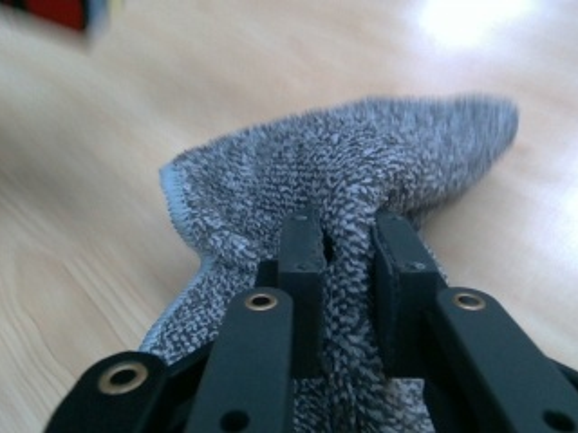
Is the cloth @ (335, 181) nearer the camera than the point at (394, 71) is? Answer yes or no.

yes

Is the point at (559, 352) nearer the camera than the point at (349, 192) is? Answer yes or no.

no

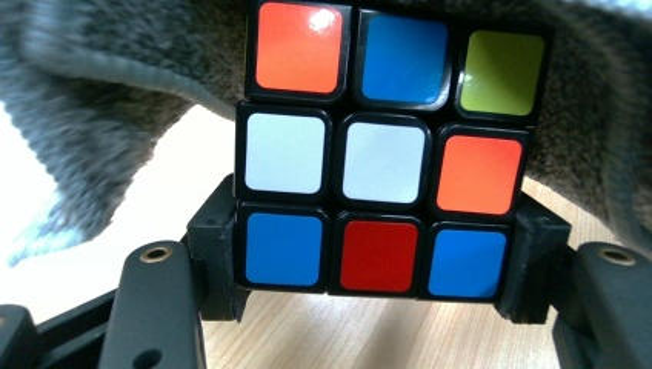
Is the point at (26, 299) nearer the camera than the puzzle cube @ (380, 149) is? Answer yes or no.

no

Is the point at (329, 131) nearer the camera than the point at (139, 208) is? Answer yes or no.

yes

